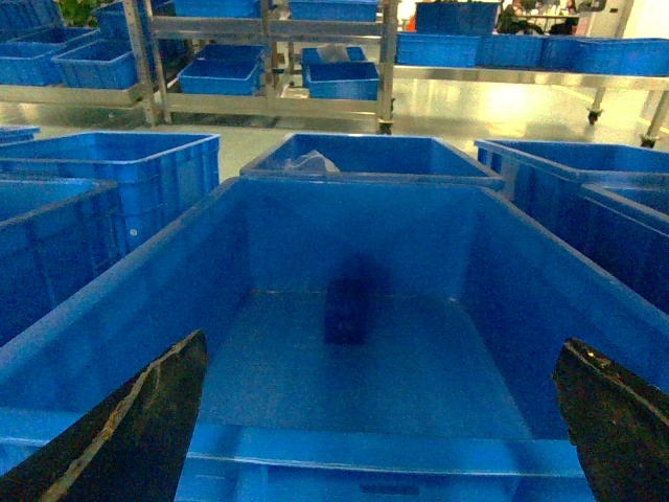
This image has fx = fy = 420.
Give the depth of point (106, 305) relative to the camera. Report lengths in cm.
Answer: Close to 23.4 cm.
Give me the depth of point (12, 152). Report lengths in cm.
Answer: The camera is 75.7 cm from point (12, 152).
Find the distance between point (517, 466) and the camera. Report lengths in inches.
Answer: It's roughly 5.4 in from the lens.
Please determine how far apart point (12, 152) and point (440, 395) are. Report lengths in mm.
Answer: Best guess: 842 mm.
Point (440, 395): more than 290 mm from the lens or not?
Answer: Yes
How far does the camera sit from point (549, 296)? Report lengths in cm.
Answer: Looks like 32.8 cm.
